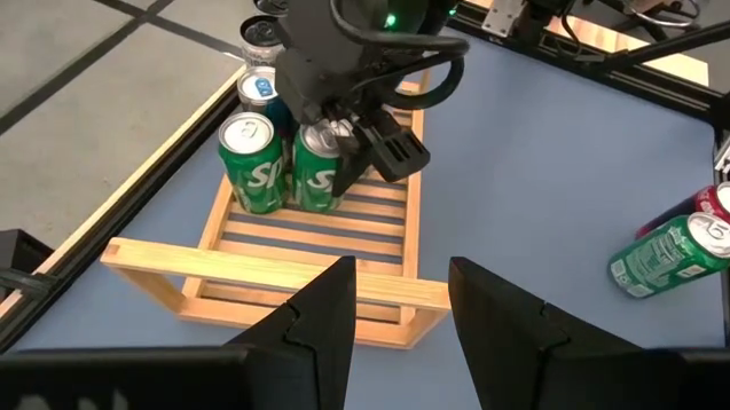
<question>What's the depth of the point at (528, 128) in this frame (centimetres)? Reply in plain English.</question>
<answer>The z-distance from the camera to the point at (528, 128) is 59.3 cm.</answer>
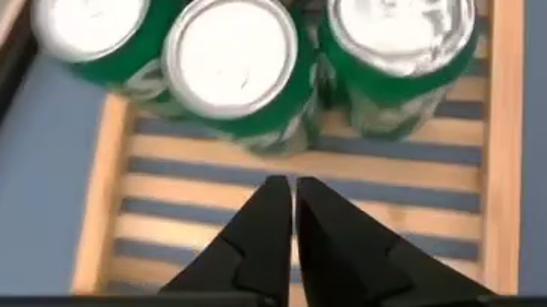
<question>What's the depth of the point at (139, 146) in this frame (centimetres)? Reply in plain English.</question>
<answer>The z-distance from the camera to the point at (139, 146) is 32.9 cm.</answer>
